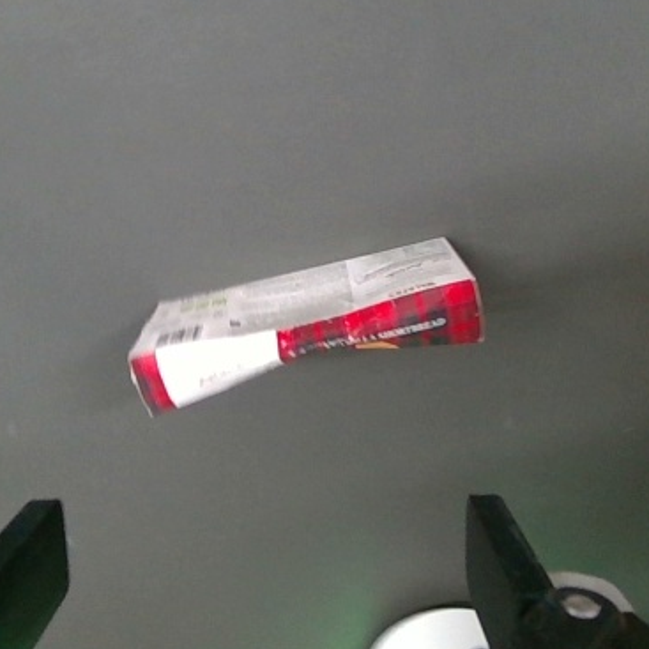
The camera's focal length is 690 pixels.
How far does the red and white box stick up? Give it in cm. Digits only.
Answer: 11.2
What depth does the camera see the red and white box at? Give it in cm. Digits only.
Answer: 39.8
